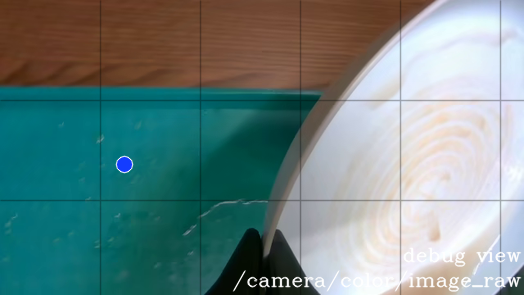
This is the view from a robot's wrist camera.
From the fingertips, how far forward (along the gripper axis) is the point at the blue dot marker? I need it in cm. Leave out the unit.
13.1
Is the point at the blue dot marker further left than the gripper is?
yes
